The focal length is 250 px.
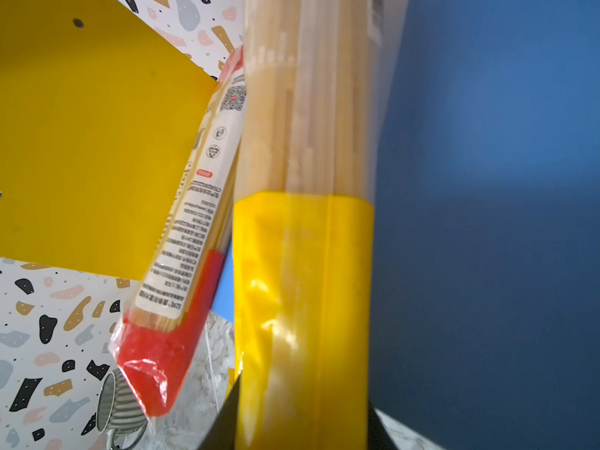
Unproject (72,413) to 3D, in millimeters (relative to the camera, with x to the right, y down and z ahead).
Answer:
(-457, 354, 502)

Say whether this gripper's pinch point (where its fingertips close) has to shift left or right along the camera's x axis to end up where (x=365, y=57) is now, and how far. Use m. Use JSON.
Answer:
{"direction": "right", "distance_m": 0.021}

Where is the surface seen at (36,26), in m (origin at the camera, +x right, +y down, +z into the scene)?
(-0.180, -0.127, 0.168)

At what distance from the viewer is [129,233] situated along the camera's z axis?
0.696 feet

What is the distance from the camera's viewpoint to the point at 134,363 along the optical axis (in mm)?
163

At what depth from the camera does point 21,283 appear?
449 millimetres

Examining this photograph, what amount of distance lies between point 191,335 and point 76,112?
0.177 meters

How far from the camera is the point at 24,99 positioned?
16.5 cm

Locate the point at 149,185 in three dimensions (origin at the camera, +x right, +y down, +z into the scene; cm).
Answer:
(-13.4, -3.2, 22.1)

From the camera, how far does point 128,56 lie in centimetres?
20.6

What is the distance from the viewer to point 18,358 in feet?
1.471

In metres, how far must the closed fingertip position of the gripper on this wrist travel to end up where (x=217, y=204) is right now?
0.125

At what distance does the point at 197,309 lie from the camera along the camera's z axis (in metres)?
0.177

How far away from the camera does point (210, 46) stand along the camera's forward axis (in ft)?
1.321

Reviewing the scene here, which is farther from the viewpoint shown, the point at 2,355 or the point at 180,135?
the point at 2,355

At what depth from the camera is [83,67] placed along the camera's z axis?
0.186m

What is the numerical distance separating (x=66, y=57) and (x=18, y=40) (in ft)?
0.078

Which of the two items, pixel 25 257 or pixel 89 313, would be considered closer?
pixel 25 257

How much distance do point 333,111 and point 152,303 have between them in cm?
16.8

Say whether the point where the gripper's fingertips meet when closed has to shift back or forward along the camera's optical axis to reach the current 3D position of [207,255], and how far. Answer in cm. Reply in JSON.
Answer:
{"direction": "forward", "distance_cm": 8.7}

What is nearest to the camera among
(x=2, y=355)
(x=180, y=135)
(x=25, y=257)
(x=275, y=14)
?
(x=275, y=14)

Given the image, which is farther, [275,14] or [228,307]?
[228,307]

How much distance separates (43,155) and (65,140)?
0.017 m

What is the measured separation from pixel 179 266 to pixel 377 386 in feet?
0.461

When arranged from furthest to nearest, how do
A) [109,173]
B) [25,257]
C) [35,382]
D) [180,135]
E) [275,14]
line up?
[35,382] → [180,135] → [109,173] → [25,257] → [275,14]

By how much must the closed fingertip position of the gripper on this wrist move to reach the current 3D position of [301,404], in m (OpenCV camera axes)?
(0.003, -0.013, -0.039)
